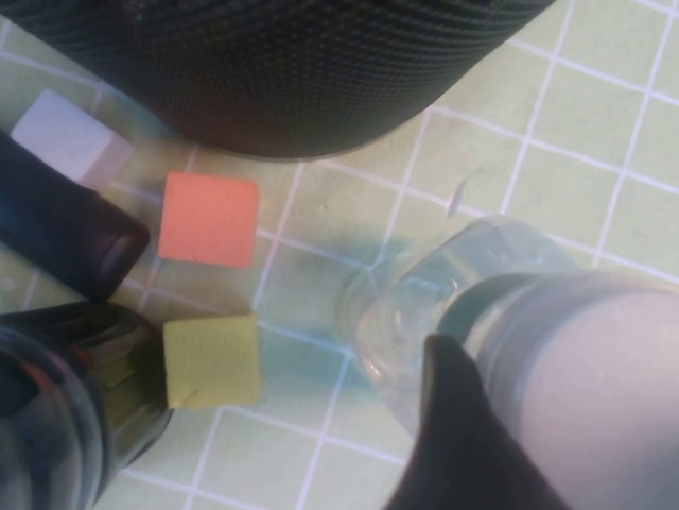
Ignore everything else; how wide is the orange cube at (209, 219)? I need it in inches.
1.5
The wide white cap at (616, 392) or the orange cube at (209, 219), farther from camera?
orange cube
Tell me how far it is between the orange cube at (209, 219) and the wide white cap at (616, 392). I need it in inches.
7.9
